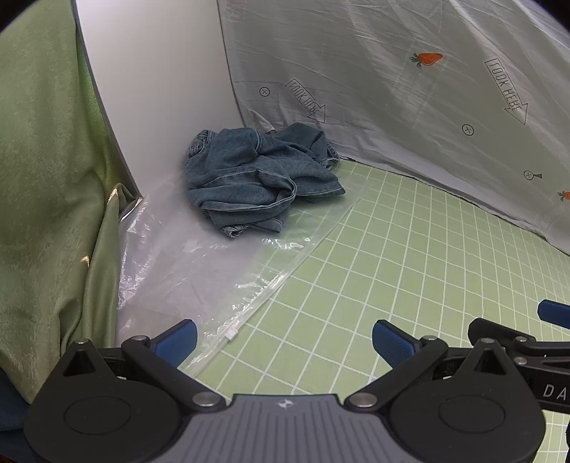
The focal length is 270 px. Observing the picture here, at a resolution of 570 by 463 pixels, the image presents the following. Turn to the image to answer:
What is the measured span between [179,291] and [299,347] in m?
0.18

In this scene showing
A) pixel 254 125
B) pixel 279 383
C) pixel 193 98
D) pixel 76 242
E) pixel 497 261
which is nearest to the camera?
pixel 279 383

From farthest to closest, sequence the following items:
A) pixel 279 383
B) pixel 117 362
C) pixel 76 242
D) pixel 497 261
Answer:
pixel 497 261 → pixel 76 242 → pixel 279 383 → pixel 117 362

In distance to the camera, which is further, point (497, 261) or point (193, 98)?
point (193, 98)

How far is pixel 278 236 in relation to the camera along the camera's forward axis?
0.43m

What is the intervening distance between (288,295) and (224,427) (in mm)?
307

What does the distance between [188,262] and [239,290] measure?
0.10 meters

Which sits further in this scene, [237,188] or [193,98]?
[193,98]

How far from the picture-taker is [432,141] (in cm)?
50.4

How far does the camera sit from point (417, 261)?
0.40m

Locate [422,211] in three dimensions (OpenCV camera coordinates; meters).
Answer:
(0.279, -0.093, 0.485)

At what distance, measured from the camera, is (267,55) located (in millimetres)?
525

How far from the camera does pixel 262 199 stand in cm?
42.5

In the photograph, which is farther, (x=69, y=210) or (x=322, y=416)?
(x=69, y=210)

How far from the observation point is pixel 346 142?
24.21 inches

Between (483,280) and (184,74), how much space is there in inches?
28.26

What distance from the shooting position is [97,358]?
0.07 metres

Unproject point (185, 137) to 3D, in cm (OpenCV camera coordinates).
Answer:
(-21.9, -26.5, 51.5)

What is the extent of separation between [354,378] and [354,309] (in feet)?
0.31

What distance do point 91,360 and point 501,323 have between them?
1.583ft

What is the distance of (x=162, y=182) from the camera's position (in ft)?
1.62

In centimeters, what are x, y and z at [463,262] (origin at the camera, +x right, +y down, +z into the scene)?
(31.5, 0.9, 39.4)

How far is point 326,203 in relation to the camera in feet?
1.62
